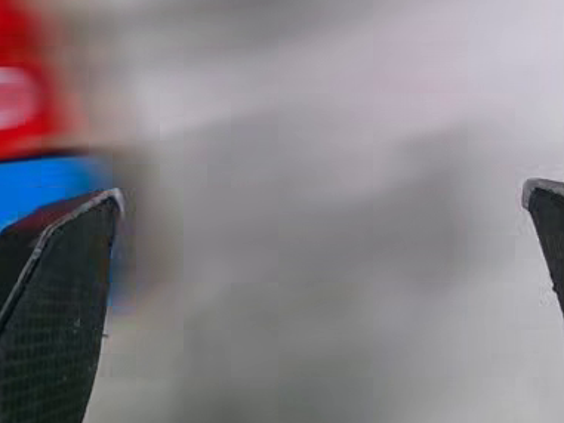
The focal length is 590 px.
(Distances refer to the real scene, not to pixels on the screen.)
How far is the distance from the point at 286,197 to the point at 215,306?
0.101 ft

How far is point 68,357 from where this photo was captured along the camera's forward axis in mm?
78

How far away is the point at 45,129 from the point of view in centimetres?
11.3

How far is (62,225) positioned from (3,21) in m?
0.060

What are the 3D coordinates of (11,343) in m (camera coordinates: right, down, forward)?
(-0.029, 0.014, 0.063)

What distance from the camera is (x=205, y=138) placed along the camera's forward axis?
0.447ft

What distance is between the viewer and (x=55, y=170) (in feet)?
0.366

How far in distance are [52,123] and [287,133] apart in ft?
0.179

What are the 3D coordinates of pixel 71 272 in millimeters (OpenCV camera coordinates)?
(-28, 8, 79)

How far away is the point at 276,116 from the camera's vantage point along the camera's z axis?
142 millimetres

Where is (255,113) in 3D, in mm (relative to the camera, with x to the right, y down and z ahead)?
(-6, -24, 141)

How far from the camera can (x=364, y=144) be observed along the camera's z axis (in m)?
0.145

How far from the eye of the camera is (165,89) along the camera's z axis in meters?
0.135

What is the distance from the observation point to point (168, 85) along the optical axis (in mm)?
136

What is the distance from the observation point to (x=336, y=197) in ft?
0.459

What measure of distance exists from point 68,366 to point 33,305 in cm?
1.4
